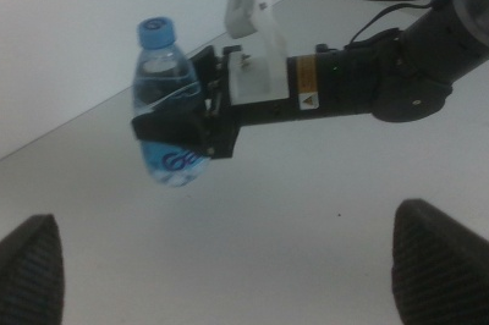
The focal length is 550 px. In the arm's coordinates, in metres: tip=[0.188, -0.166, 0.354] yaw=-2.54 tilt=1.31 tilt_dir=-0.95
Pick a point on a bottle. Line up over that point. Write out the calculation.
Bottle: pixel (166, 86)
Spot straight below the gripper: below the picture
Error right in the picture ≈ -0.054 m
Error up in the picture ≈ 0.301 m
Picture right, in the arm's axes = (cos(yaw), sin(yaw)) = (cos(-2.54), sin(-2.54)) = (-0.824, -0.566)
Picture up, in the arm's axes = (-sin(yaw), cos(yaw)) = (0.566, -0.824)
Move = error right · picture right + error up · picture up = -0.054 · (-0.824, -0.566) + 0.301 · (0.566, -0.824) = (0.215, -0.217) m
Goal = tip + move = (0.188, -0.166) + (0.215, -0.217) = (0.403, -0.383) m
Distance to move = √(0.215² + (-0.217)²) = 0.305 m
Lined up to begin with (within 0.02 m)? 0.305 ≥ 0.02, so no
